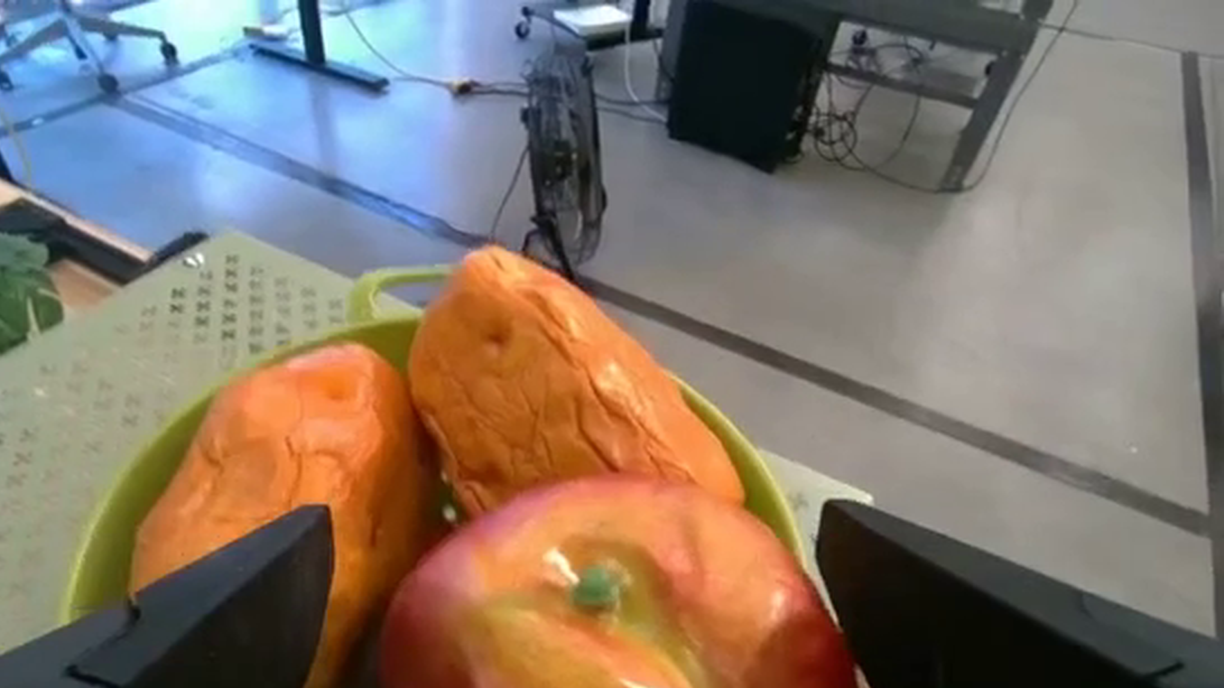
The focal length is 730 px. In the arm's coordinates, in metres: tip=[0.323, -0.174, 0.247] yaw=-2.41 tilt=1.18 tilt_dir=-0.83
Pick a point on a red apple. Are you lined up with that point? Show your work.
Red apple: pixel (619, 651)
Where the gripper would land if lowered straight down: (593, 526)
Gap right in the image ≈ 0.001 m
Gap up in the image ≈ -0.026 m
Image right, in the arm's axes = (cos(yaw), sin(yaw)) = (cos(-2.41), sin(-2.41)) = (-0.744, -0.668)
Image up, in the arm's axes = (-sin(yaw), cos(yaw)) = (0.668, -0.744)
Move = gap right * image right + gap up * image up = 0.001 * (-0.744, -0.668) + (-0.026) * (0.668, -0.744) = (-0.018, 0.019) m
Goal = tip + move = (0.323, -0.174) + (-0.018, 0.019) = (0.305, -0.155) m
Length of the move = sqrt((-0.018)^2 + 0.019^2) = 0.026 m
Lined up (within 0.02 m)? 0.026 >= 0.02, so no
